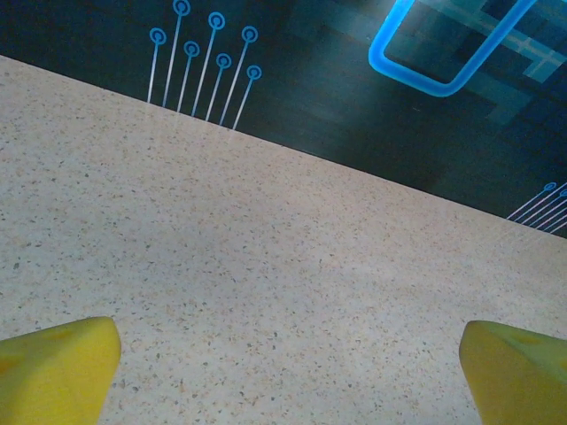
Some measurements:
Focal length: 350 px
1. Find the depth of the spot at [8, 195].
11.4 inches
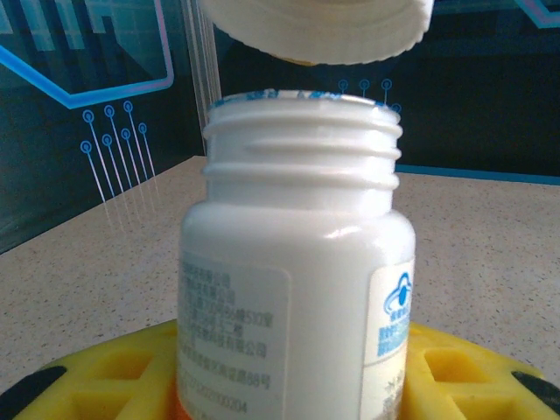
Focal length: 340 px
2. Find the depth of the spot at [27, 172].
16.2 inches
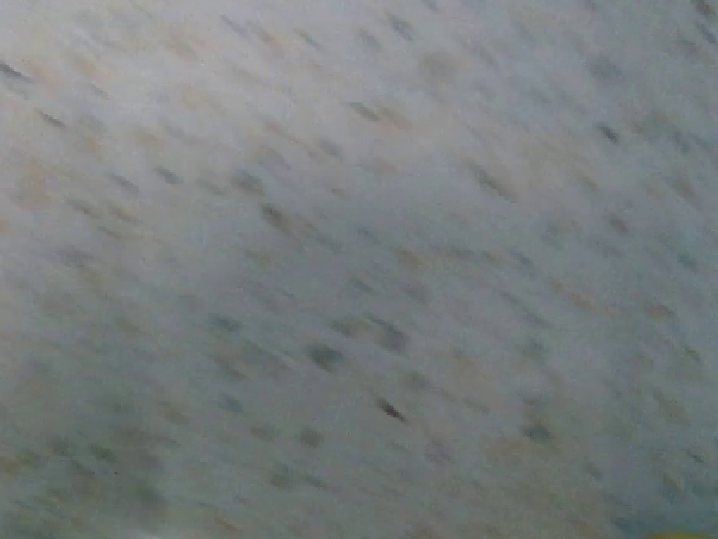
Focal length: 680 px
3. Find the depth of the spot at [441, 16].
3.8 inches
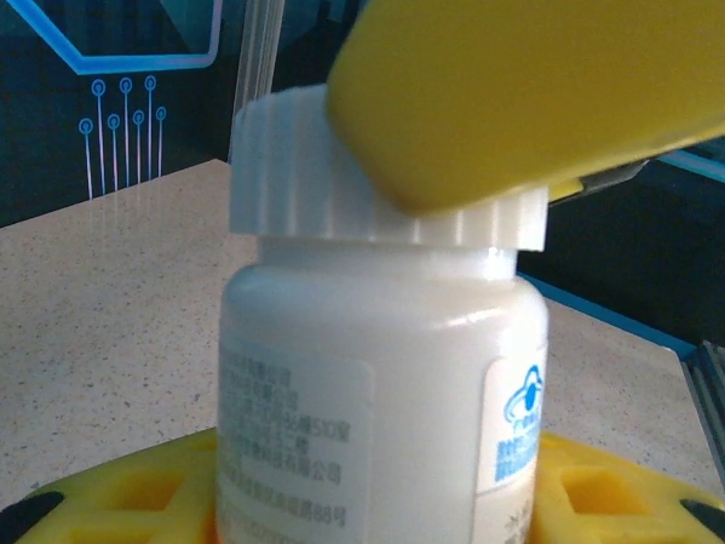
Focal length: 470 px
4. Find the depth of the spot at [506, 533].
2.4 inches
